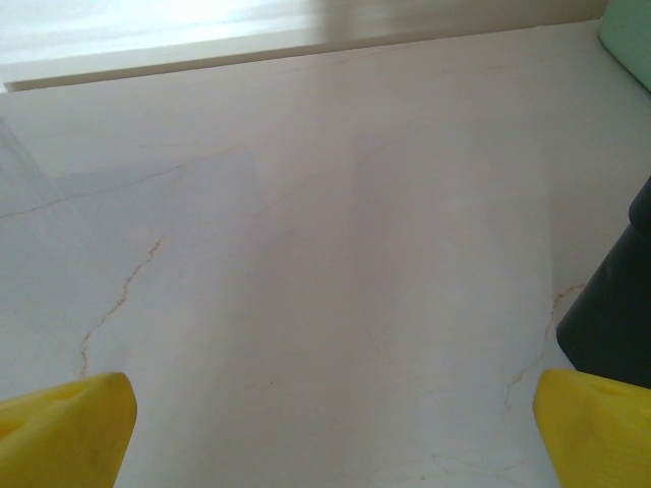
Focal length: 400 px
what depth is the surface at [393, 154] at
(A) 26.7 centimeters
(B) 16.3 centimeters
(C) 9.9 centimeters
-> A
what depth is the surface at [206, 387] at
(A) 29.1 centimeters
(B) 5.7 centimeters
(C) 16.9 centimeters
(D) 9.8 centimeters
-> C
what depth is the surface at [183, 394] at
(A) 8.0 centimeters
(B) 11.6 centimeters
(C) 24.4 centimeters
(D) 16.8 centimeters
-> D
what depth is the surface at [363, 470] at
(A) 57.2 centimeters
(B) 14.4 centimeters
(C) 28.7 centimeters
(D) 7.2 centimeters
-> B
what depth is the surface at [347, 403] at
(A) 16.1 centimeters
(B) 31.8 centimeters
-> A
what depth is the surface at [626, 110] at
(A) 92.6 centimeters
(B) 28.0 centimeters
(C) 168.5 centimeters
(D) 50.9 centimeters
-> B
